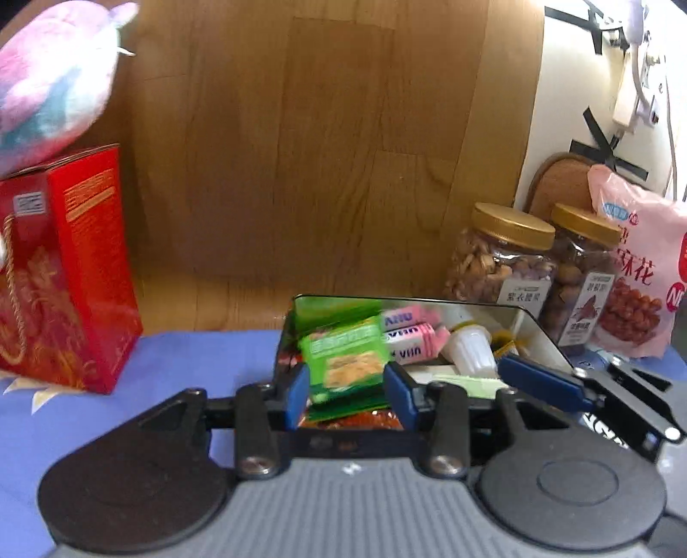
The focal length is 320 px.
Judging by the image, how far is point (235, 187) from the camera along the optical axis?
28.2 centimetres

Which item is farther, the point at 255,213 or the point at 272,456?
the point at 255,213

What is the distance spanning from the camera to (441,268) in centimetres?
37.7

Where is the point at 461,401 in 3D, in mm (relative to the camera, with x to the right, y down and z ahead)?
(35, 34, 92)

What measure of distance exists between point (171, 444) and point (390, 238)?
311 mm

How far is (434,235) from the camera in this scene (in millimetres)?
351

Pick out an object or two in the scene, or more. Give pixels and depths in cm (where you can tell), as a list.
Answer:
- red gift box (73, 275)
- pink plush toy (52, 82)
- wooden panel (301, 150): 27.2 cm
- blue cloth (206, 365): 26.7 cm
- green snack packet (344, 361)
- metal tin (542, 338): 23.6 cm

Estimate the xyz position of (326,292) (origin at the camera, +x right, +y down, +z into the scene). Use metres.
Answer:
(-0.029, -0.002, 0.367)

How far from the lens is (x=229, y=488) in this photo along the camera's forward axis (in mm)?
52

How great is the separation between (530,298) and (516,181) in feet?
0.476

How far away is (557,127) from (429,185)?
194 mm

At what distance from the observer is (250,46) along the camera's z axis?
204 mm

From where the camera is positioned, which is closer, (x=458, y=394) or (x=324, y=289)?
(x=458, y=394)

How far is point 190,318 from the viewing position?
32.9 cm

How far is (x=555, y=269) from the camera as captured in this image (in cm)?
28.2

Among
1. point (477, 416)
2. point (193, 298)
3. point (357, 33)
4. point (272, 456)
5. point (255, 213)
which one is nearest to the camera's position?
point (272, 456)

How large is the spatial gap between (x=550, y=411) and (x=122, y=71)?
0.384 metres

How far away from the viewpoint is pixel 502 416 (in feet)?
0.264
